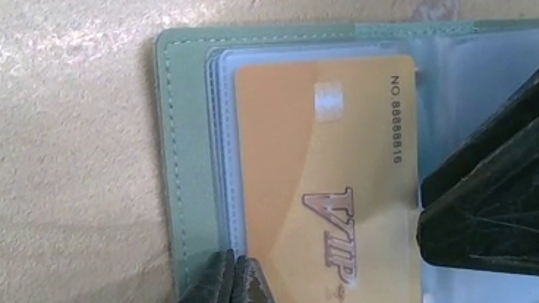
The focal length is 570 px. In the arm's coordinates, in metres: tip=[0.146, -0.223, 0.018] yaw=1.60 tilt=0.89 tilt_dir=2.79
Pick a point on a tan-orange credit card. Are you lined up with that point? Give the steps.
Tan-orange credit card: pixel (325, 126)
Where the gripper would land if it went straight down: (222, 263)
Gap right in the image ≈ 0.026 m
Gap up in the image ≈ 0.037 m
Image right, in the arm's axes = (cos(yaw), sin(yaw)) = (cos(1.60), sin(1.60)) = (-0.029, 1.000)
Image up, in the arm's axes = (-sin(yaw), cos(yaw)) = (-1.000, -0.029)
Move = gap right · image right + gap up · image up = 0.026 · (-0.029, 1.000) + 0.037 · (-1.000, -0.029) = (-0.038, 0.025) m
New position = tip + move = (0.146, -0.223) + (-0.038, 0.025) = (0.108, -0.198) m
Length of the move = √((-0.038)² + 0.025²) = 0.045 m
Lined up (within 0.02 m)? 0.045 ≥ 0.02, so no
